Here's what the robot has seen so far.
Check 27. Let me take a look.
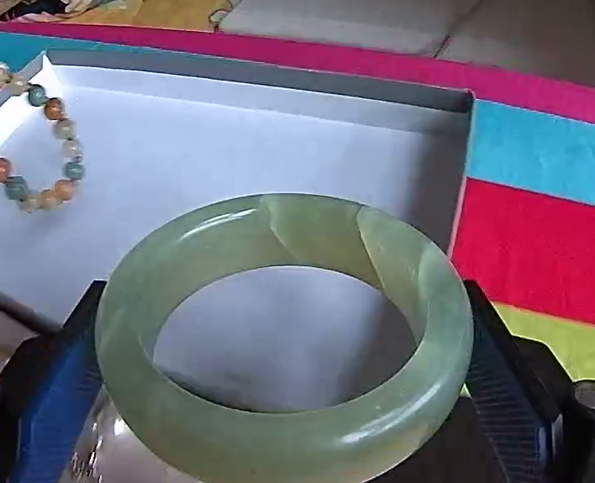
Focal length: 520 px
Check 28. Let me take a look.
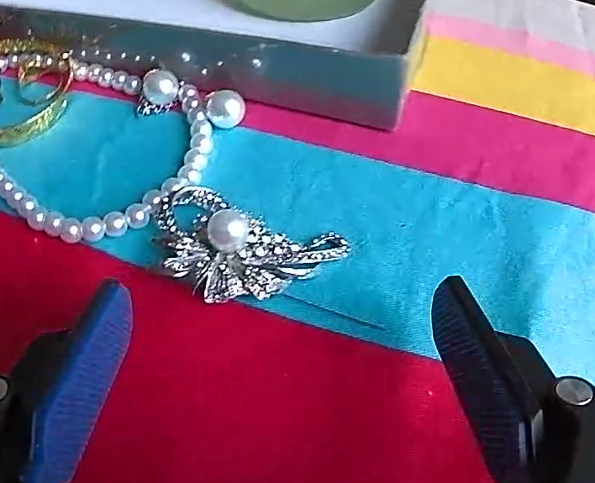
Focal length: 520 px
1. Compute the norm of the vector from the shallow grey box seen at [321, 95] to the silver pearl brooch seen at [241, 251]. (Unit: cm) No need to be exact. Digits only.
6
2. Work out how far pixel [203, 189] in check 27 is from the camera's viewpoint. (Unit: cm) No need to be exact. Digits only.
26
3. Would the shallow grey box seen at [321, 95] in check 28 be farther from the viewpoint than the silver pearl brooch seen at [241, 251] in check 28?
yes
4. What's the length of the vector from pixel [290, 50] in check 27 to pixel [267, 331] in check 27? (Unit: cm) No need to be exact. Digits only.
20
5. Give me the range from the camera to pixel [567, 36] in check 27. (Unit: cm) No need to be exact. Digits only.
54
